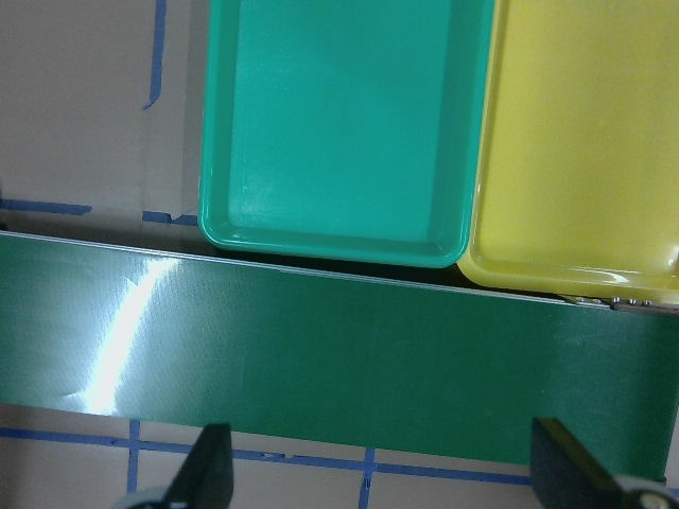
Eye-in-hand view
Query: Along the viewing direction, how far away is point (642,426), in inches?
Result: 16.9 inches
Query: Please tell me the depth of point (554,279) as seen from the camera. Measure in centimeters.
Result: 46.2 centimeters
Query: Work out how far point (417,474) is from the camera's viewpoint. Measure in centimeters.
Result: 51.4 centimeters
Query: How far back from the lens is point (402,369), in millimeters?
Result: 427 millimeters
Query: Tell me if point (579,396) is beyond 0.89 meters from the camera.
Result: no
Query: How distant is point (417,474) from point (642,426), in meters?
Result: 0.217 meters
